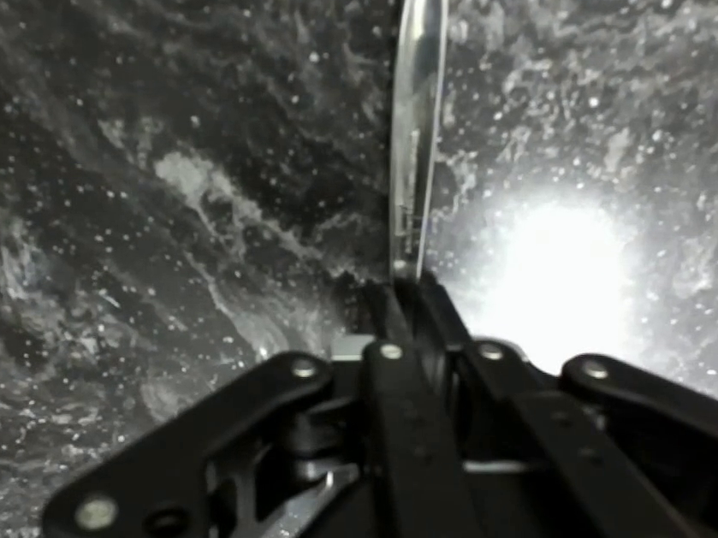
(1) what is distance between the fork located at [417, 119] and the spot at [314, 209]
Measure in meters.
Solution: 0.033
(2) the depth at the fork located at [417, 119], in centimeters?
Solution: 15.5
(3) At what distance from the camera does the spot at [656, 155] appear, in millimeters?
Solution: 171
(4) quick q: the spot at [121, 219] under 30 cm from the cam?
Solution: Yes.
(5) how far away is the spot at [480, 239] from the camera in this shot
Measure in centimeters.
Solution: 17.1
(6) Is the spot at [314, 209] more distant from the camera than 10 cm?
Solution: Yes.
